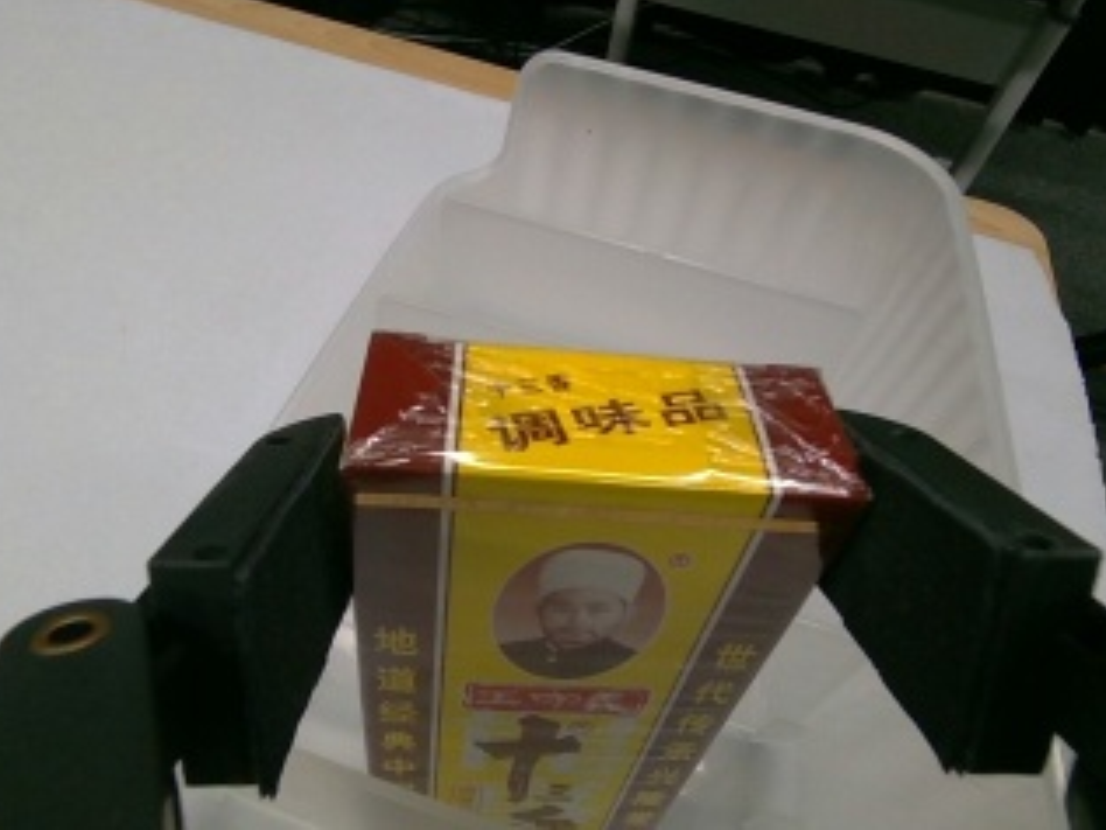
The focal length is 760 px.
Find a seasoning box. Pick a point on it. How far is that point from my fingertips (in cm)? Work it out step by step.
Where the fingertips would meet: at (580, 453), depth ≈ 11.2 cm
Seasoning box: at (610, 499), depth ≈ 7.8 cm
Forward = object depth - fingertip depth = 7.8 - 11.2 = -3.4 cm
Right of the fingertips ≈ 0.0 cm
Down from the fingertips ≈ 0.3 cm
Straight-line distance = √(forward² + right² + down²) = √((-3.4)² + 0.0² + 0.3²) = 3.4 cm
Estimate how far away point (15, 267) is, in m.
0.273
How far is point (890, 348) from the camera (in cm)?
20.5
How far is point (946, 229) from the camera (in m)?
0.197
